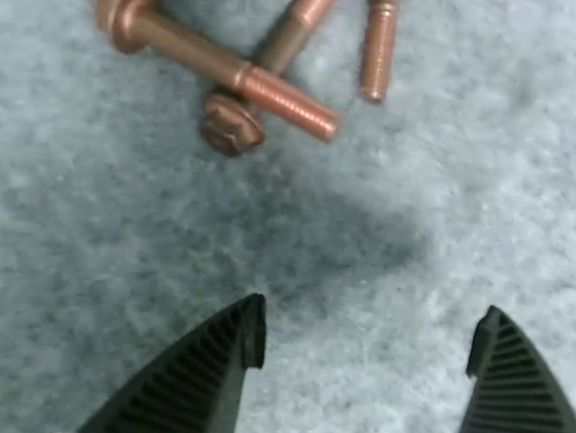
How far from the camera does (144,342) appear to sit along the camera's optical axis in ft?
0.407

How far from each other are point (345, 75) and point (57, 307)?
0.354 ft

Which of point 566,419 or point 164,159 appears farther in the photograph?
point 164,159

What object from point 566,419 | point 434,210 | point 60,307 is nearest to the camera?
point 566,419

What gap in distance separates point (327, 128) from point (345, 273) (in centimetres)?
4.5

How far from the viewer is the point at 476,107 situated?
153 millimetres

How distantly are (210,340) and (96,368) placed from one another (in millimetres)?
39

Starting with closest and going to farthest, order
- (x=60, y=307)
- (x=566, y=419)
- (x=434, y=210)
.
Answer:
(x=566, y=419)
(x=60, y=307)
(x=434, y=210)

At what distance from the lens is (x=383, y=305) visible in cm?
13.8

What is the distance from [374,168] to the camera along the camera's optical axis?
14.4 cm

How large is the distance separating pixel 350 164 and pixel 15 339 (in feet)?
0.343

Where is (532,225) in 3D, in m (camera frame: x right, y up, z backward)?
(0.083, -0.003, -0.152)

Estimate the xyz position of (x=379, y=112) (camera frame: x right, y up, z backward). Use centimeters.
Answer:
(3.0, 3.4, -14.6)

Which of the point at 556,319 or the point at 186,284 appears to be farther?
the point at 556,319

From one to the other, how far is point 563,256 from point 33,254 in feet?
0.539

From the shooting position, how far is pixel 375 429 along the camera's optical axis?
133 millimetres

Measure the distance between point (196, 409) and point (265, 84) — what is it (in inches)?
3.13

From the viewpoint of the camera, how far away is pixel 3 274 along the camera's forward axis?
12.0 cm

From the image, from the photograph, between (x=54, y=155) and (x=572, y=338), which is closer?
(x=54, y=155)

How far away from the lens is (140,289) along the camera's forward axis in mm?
126

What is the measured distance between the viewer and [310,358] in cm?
13.2

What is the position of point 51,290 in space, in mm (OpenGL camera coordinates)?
(-62, -20, -122)

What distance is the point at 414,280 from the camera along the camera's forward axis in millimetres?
141
